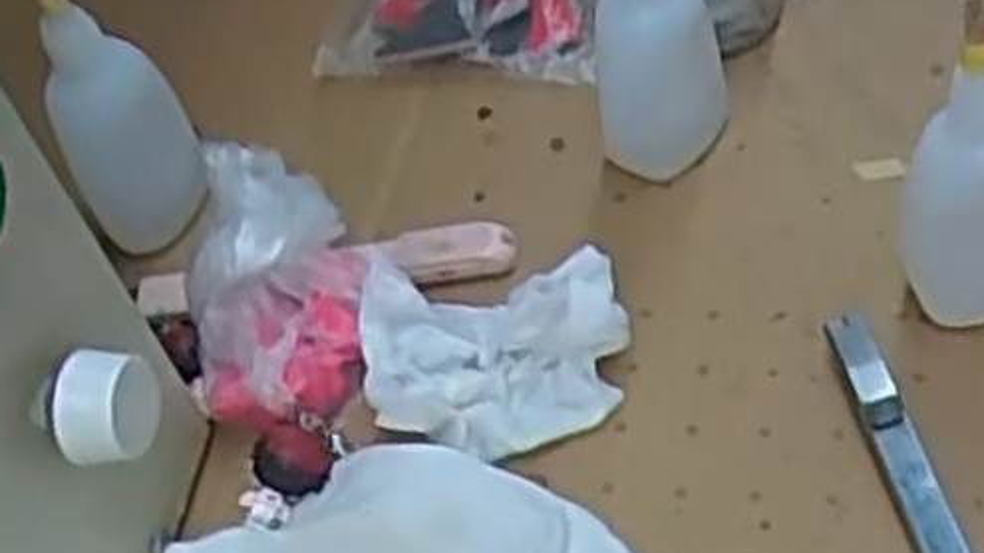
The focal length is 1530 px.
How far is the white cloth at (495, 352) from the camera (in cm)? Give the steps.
Edge pixels: (361, 338), (631, 338)
Real size ≈ 7.3 cm
Size in the image = 631 - 361 = 270 px
Distance = focal length × real size / size in the image = 1530 × 7.3 / 270 = 41.4 cm
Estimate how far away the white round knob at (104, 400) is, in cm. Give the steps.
Edge pixels: (91, 348), (91, 466)
Real size ≈ 2.7 cm
Size in the image = 466 - 348 = 118 px
Distance = focal length × real size / size in the image = 1530 × 2.7 / 118 = 35.0 cm
